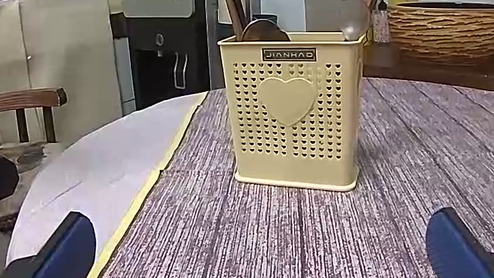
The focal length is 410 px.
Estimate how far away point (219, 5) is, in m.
1.075
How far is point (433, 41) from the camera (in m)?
0.935
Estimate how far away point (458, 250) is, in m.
0.091
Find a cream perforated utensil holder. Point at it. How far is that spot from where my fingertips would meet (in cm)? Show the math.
Where the fingertips would meet: pixel (262, 209), depth ~ 12.9 cm
Cream perforated utensil holder: pixel (294, 95), depth ~ 39.8 cm
Ahead = object depth - fingertip depth = 39.8 - 12.9 = 26.9 cm
Right of the fingertips ~ 3.3 cm
Down from the fingertips ~ -3.6 cm
Total distance = sqrt(ahead**2 + right**2 + down**2) = sqrt(26.9**2 + 3.3**2 + (-3.6)**2) = 27.3 cm
